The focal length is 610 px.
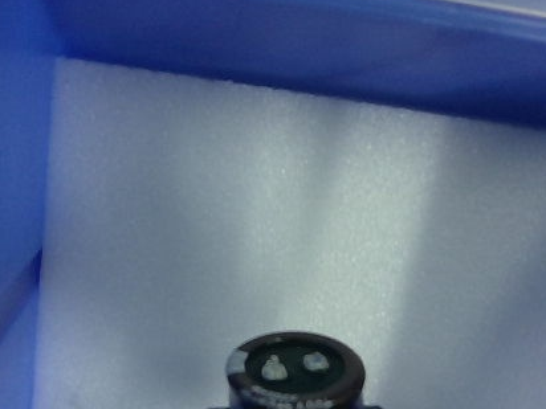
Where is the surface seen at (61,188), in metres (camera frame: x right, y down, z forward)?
(-0.065, -0.005, 0.187)

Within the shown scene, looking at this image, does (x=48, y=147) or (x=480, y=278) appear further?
(x=480, y=278)

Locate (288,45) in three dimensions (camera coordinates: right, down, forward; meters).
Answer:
(0.004, -0.041, 0.158)

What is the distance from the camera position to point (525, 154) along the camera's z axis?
20.1 centimetres

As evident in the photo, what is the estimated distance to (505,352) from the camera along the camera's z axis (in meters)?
0.216

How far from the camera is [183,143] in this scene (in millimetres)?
188

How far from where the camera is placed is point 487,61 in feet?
0.521

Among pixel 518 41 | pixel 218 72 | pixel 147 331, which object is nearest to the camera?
pixel 518 41

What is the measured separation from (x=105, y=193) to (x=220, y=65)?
54 mm

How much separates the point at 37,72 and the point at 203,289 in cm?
8.4

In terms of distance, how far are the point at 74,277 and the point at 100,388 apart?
0.040 metres

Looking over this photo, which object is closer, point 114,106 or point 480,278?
point 114,106

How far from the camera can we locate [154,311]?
19.9 cm

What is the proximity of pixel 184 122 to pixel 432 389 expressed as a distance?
126 mm

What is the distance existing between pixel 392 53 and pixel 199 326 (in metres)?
0.106

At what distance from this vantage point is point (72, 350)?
19.9 centimetres

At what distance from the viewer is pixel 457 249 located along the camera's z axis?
20.6 centimetres

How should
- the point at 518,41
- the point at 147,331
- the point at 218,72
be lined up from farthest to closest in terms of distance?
1. the point at 147,331
2. the point at 218,72
3. the point at 518,41

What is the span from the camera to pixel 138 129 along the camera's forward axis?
18.5 centimetres

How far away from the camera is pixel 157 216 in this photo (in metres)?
0.192

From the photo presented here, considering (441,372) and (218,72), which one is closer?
(218,72)

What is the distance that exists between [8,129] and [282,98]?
81mm

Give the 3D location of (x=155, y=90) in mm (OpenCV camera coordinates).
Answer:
(-35, -34, 184)
